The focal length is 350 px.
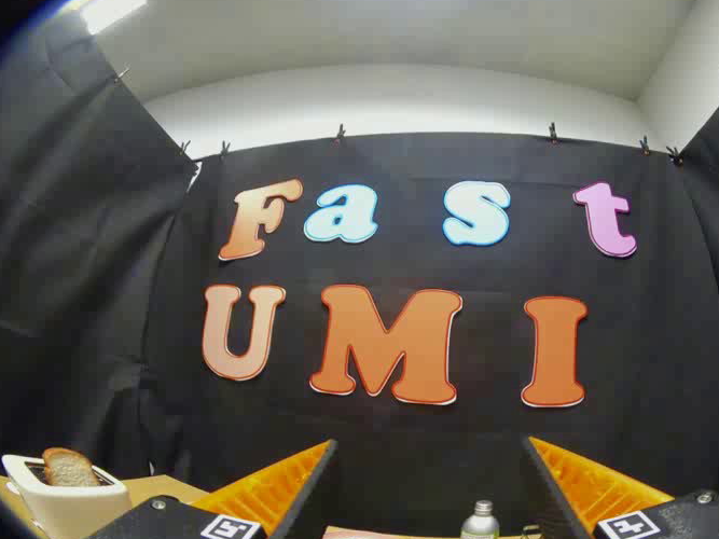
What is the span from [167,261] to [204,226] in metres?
0.213

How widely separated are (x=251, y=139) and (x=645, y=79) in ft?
8.646

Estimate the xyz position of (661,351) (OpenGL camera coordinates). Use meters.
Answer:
(0.727, -0.221, -0.610)

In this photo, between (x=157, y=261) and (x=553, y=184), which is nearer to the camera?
(x=553, y=184)

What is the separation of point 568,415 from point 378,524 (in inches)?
21.40

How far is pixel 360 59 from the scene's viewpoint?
2.061m

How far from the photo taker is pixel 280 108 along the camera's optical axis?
189.1 cm

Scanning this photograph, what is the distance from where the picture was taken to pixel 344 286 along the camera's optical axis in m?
0.958

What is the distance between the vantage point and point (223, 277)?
3.738ft

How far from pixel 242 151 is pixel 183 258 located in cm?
65.3

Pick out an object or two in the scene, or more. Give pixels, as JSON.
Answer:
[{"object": "white toaster", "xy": [64, 503]}]

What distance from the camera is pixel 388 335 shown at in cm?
84.6

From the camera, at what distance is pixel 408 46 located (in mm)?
1904

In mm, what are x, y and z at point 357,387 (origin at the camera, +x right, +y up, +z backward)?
(-14, -323, -812)

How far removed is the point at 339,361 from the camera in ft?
2.795

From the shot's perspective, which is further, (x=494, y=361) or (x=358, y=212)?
(x=358, y=212)

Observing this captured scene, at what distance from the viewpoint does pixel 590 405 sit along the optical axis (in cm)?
62.0

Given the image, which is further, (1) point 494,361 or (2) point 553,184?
(2) point 553,184
